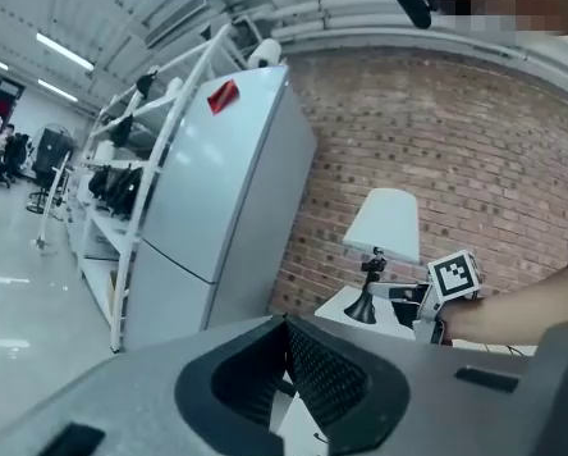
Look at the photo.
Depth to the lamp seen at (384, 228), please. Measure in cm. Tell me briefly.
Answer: 44.8 cm, roughly.
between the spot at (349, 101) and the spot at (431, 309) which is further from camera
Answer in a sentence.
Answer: The spot at (349, 101) lies farther out.
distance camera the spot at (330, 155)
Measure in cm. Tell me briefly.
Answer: Approximately 113.2 cm.
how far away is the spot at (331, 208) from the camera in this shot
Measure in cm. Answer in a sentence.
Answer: I'd estimate 108.3 cm.
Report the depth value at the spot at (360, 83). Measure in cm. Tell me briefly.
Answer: Approximately 111.2 cm.
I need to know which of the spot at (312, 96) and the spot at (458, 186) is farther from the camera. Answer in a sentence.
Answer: The spot at (312, 96), it's more distant.
